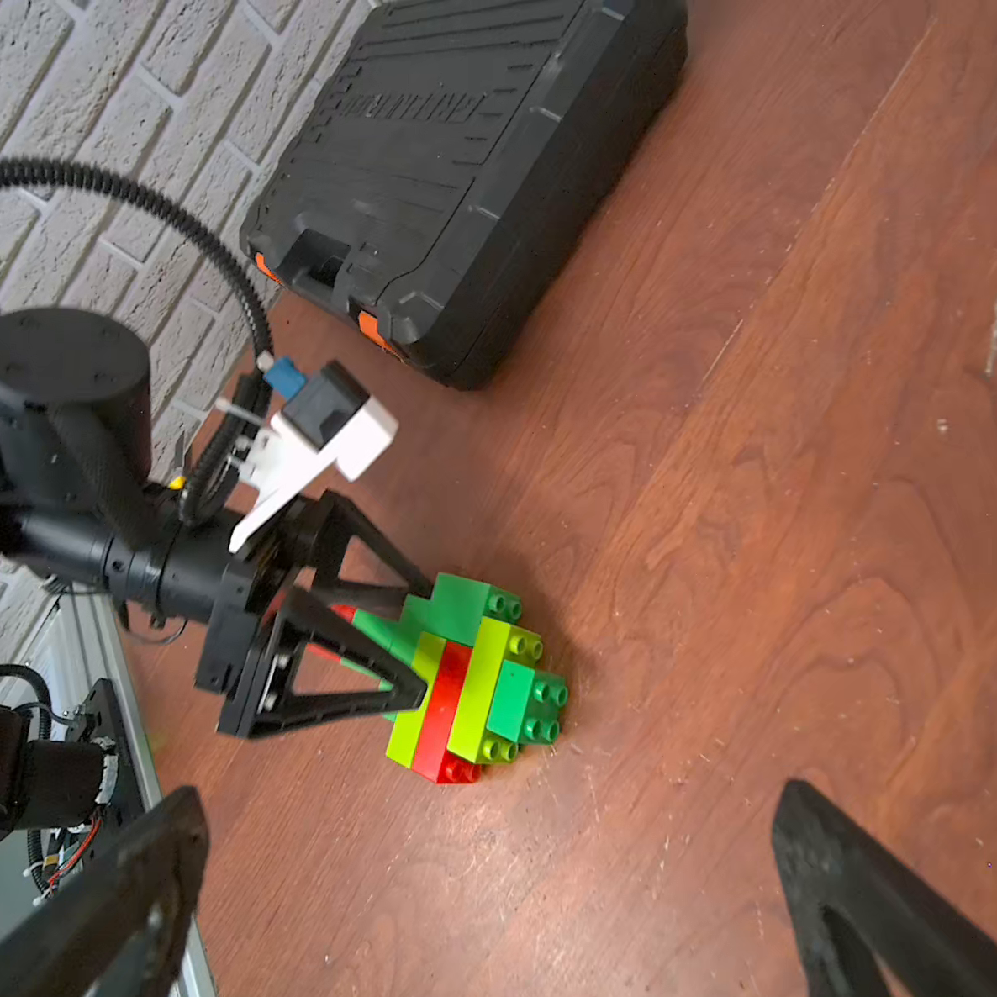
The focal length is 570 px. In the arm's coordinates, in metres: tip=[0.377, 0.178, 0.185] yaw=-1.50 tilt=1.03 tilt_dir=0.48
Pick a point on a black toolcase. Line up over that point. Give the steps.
Black toolcase: pixel (500, 202)
Going straight down, the gripper lands at: (737, 798)
Gap right in the picture ≈ -0.069 m
Gap up in the picture ≈ 0.296 m
Picture right, in the arm's axes = (cos(yaw), sin(yaw)) = (cos(-1.50), sin(-1.50)) = (0.071, -0.997)
Picture up, in the arm's axes = (-sin(yaw), cos(yaw)) = (0.997, 0.071)
Move = gap right × picture right + gap up × picture up = -0.069 × (0.071, -0.997) + 0.296 × (0.997, 0.071) = (0.290, 0.090) m
Target = tip + move = (0.377, 0.178) + (0.290, 0.090) = (0.667, 0.268) m
Length of the move = √(0.290² + 0.090²) = 0.304 m
Lined up already (within 0.02 m)? 0.304 ≥ 0.02, so no
